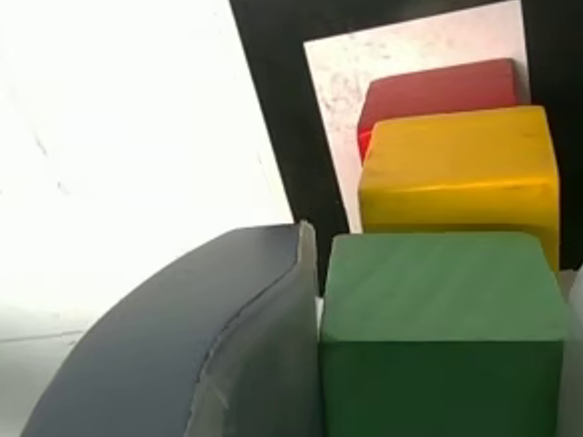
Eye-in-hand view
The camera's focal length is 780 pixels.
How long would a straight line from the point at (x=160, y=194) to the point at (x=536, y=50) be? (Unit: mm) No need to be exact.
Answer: About 127 millimetres.
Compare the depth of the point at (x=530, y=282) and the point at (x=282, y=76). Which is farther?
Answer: The point at (x=282, y=76).
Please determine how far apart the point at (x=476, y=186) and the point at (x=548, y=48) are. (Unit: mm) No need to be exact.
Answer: About 85 millimetres.
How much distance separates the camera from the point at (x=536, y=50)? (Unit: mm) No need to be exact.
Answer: About 221 millimetres.
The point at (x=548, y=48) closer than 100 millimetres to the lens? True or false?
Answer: False.
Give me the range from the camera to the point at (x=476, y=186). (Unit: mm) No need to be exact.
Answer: About 154 millimetres.
